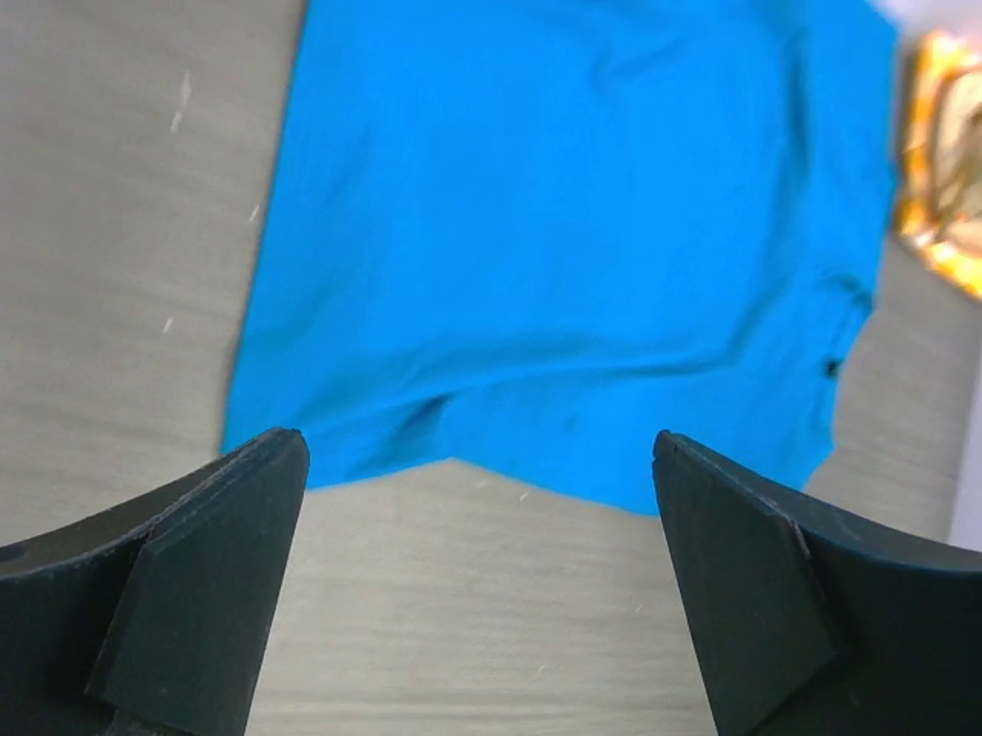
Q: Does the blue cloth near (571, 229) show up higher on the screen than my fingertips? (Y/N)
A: Y
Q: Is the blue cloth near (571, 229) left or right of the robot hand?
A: Right
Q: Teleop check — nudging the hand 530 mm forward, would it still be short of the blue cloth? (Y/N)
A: N
